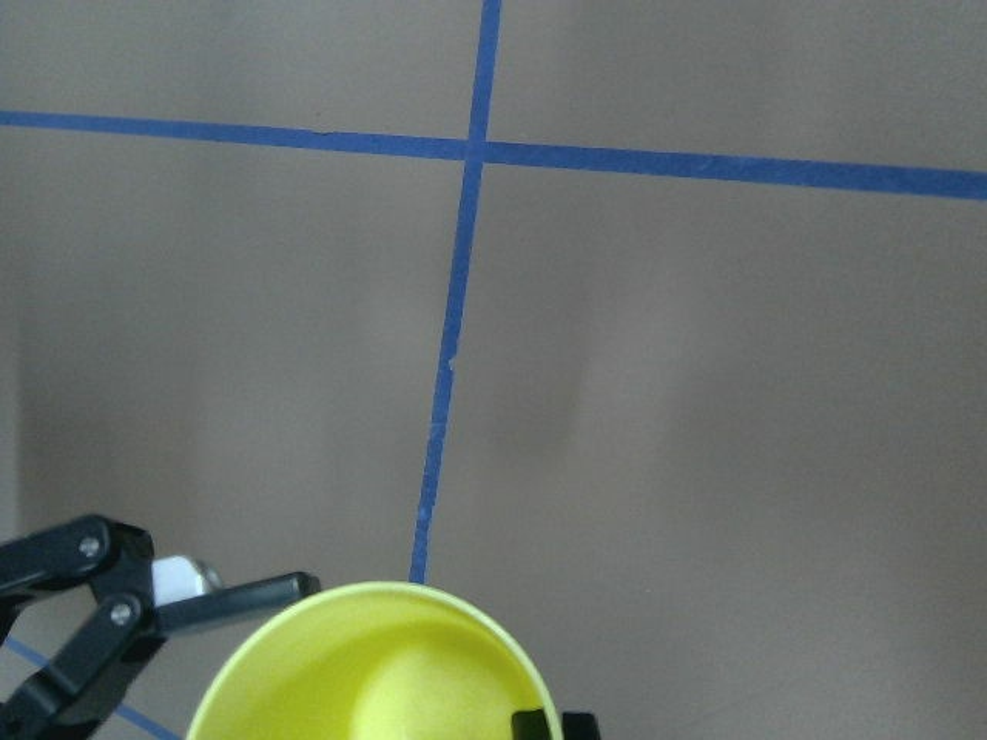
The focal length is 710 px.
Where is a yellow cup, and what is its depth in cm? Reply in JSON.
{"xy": [364, 662], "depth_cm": 20.2}
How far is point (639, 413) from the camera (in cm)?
32.2
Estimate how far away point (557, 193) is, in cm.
32.9
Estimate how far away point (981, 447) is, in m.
0.27
